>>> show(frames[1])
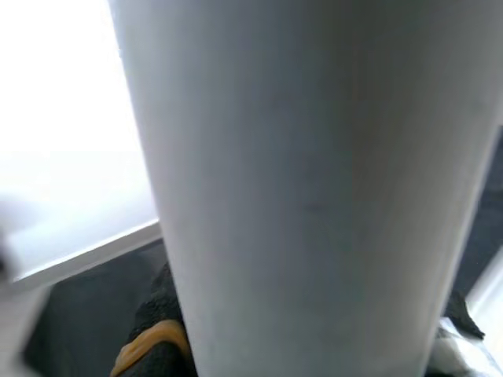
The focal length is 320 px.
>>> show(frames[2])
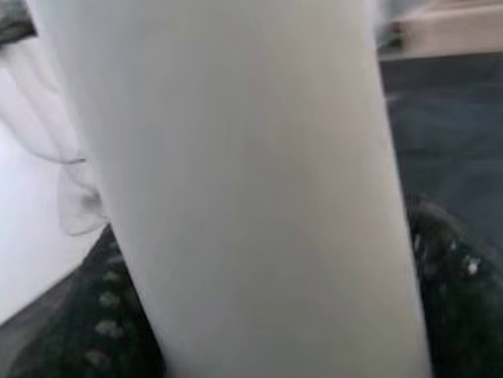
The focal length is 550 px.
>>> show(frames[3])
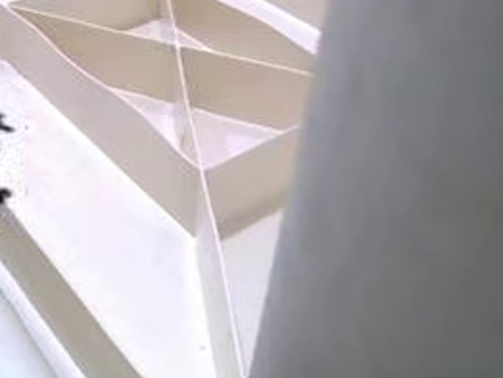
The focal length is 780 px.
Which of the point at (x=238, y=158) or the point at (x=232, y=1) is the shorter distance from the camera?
The point at (x=238, y=158)
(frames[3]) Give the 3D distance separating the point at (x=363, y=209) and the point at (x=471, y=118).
15 millimeters
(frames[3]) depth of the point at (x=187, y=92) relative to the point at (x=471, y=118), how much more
261 millimeters
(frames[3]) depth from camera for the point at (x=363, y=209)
76 millimeters
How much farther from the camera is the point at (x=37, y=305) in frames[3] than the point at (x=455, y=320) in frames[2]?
167 millimeters
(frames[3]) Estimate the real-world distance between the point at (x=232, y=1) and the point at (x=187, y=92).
139 millimeters
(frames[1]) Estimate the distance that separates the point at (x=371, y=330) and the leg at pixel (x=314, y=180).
35 millimeters
